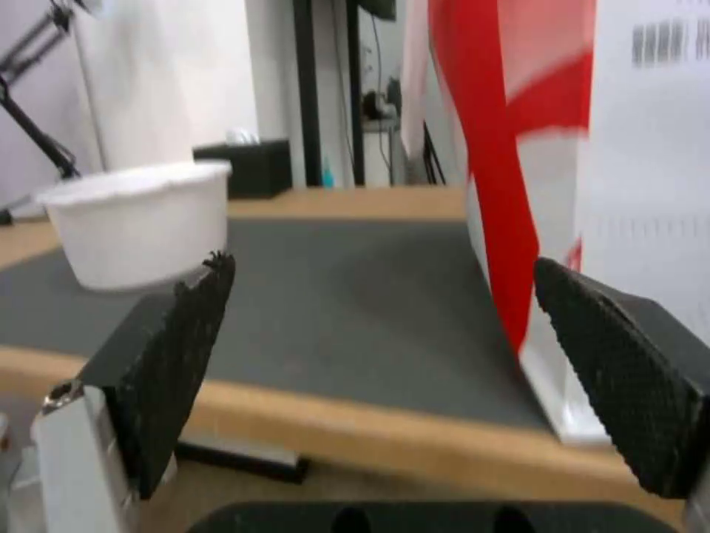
- What's the camera's distance to the point at [540, 441]? Tell me briefly.
- Looks like 23.2 centimetres.
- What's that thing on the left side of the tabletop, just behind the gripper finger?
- A white tub or bowl
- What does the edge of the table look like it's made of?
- Light-coloured wood
- Which of the point at [205, 151] and the bowl at [136, 221] is at the front, depth-wise? Tell me briefly.
- The bowl at [136, 221] is closer.
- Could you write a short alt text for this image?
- A robot gripper's two dark fingers reach over a grey-topped table with a white container and a red-and-white package.
- Which of the two, the point at [643, 163] or the point at [176, 125], is further from the camera? Tell me briefly.
- The point at [176, 125].
- I need to know: is the point at [250, 432] nearer the camera than the point at [165, 278] is? Reply YES or NO.
- YES
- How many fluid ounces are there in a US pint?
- 16 fluid ounces
